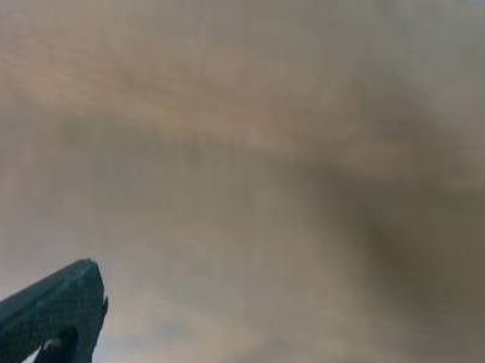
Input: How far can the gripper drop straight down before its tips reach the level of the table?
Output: The tool tip's height over the table is 28.1 cm.
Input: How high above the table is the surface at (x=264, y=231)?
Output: Relative to the table, the height of the surface at (x=264, y=231) is 0.0 cm.
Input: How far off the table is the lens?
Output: The lens's height over the table is 38.0 cm.
